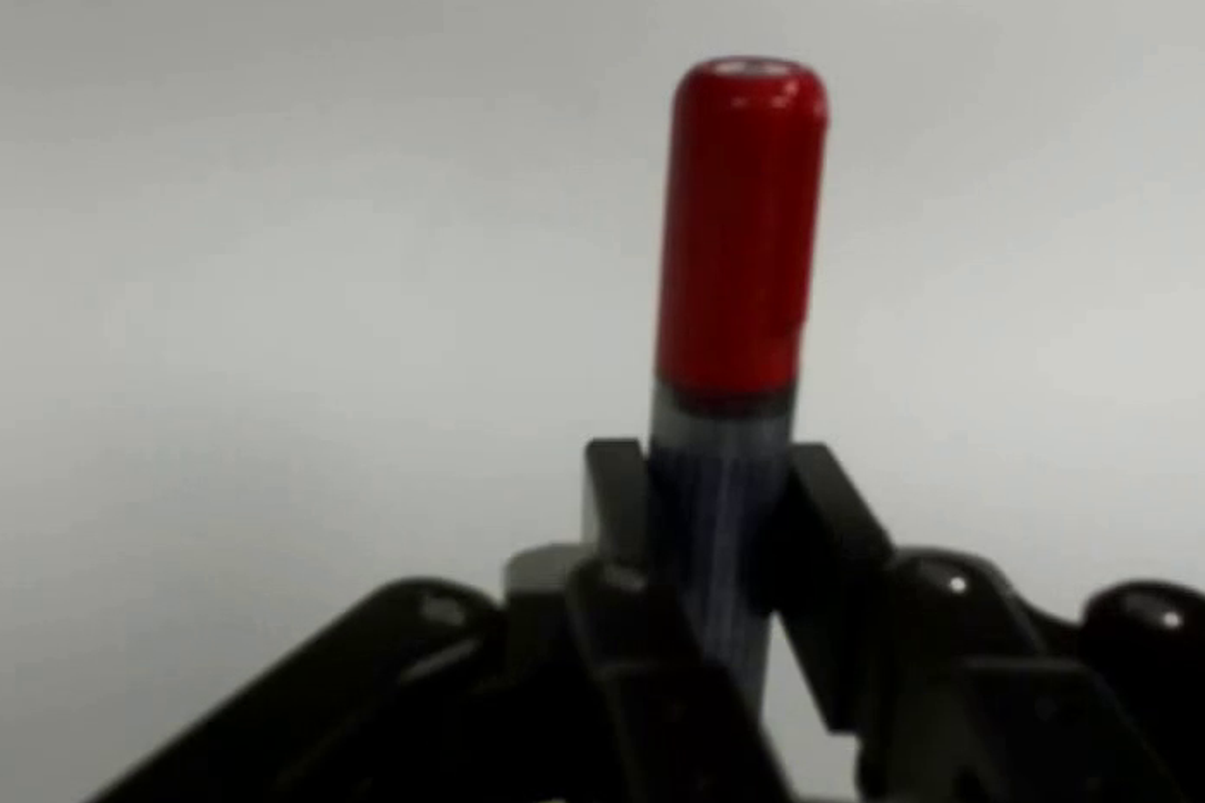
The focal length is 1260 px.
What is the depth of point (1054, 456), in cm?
38.8
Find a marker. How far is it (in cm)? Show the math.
Pixel: (746, 148)
Edge pixels: (656, 372), (794, 387)
Size in the image = sqrt((794 - 656)**2 + (387 - 372)**2) = 139 px
Physical size ~ 1.7 cm
Distance from the camera = focal length * physical size / size in the image = 1260 * 1.7 / 139 = 15.4 cm
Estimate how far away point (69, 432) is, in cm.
29.8
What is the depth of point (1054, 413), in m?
0.388
